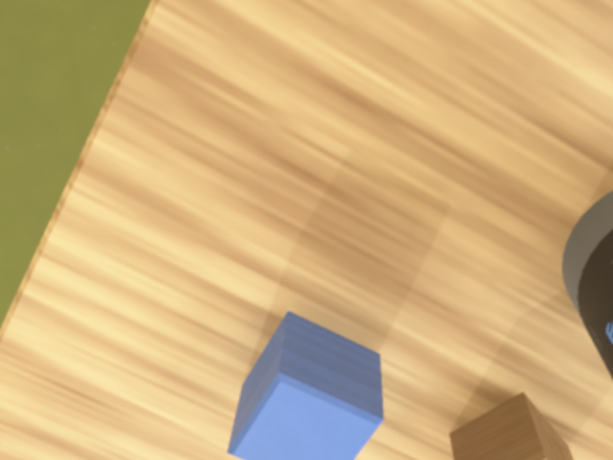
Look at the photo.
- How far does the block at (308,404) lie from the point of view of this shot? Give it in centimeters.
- about 17.6 centimeters
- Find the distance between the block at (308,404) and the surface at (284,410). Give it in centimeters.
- about 0.7 centimeters
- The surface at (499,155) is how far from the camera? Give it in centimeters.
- about 17.5 centimeters
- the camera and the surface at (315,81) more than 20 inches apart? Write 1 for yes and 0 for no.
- 0
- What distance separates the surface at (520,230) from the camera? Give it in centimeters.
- about 18.4 centimeters
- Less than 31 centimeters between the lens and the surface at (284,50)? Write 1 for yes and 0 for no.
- 1
